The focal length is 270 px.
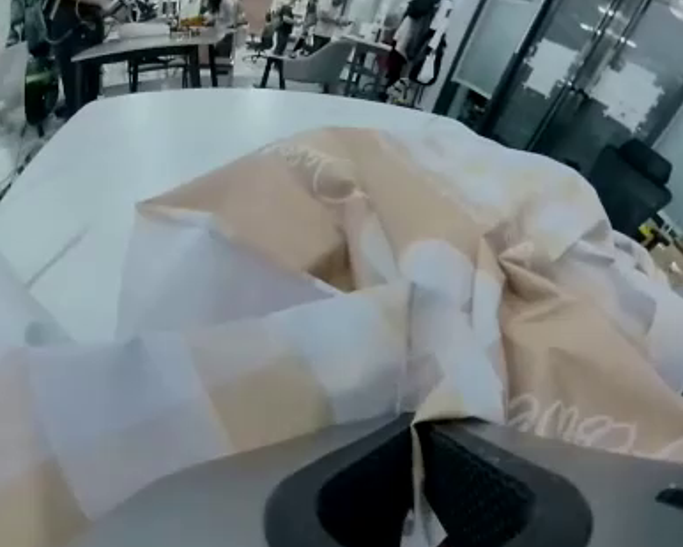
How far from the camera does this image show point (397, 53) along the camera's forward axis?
9.585 feet

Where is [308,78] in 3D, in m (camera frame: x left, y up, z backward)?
(0.235, 1.101, -1.374)

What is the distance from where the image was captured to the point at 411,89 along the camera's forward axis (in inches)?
117.89

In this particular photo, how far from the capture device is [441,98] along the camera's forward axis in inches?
122.86

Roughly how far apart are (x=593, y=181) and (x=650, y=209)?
0.386m

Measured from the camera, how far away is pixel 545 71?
1.769 m

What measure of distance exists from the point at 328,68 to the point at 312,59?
14.2 cm

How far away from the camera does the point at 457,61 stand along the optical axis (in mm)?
2723

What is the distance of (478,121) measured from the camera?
2.680m

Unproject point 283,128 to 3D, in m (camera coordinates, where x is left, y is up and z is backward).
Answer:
(0.081, 0.187, -0.334)

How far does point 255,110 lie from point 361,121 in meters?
0.160

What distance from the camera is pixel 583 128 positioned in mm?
1604

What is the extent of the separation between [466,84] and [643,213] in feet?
9.234

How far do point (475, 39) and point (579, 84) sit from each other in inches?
62.43

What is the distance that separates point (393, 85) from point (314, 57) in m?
2.338

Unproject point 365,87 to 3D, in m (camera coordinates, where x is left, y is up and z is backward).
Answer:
(-0.208, 2.509, -3.231)

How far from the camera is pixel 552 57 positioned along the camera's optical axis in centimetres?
165.5

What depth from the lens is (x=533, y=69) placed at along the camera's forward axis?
74.34 inches
